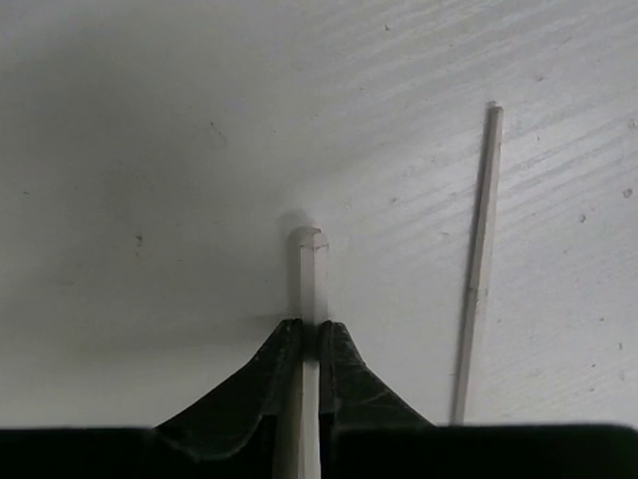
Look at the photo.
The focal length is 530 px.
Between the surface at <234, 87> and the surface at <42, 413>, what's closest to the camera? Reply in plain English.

Closer: the surface at <234, 87>

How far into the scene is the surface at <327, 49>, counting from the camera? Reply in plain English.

Somewhere near 12.0 centimetres.

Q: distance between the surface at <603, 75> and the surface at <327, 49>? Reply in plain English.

It comes to 6.7 centimetres.

